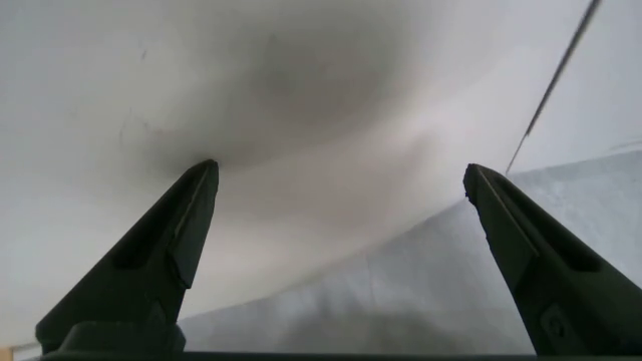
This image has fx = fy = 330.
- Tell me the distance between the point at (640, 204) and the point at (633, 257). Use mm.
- 81 mm or so.
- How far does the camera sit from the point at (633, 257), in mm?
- It's about 483 mm away.
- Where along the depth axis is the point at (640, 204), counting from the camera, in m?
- 0.490 m, roughly.
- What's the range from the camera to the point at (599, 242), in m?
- That's 0.501 m.
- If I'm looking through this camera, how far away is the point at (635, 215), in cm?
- Estimated at 48.9 cm.
